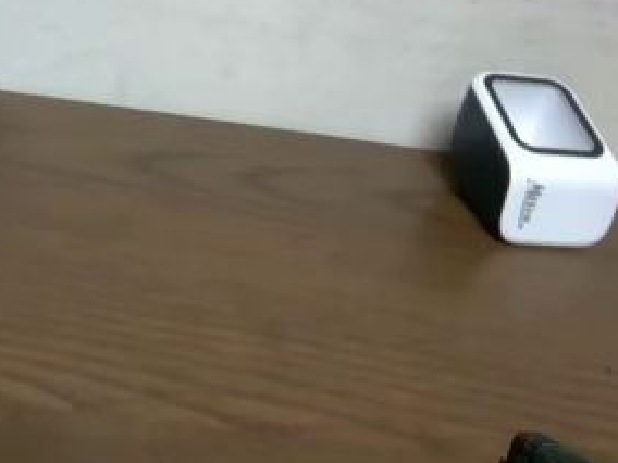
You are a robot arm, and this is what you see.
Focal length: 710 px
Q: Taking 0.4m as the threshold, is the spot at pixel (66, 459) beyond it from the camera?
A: No
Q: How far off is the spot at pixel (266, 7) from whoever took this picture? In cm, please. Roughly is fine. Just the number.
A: 56
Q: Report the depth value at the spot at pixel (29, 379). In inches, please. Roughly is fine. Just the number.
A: 12
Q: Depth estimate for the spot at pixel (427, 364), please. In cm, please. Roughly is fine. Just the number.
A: 40
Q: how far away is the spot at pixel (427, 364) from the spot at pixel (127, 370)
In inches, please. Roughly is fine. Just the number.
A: 6
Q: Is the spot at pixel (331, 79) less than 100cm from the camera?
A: Yes
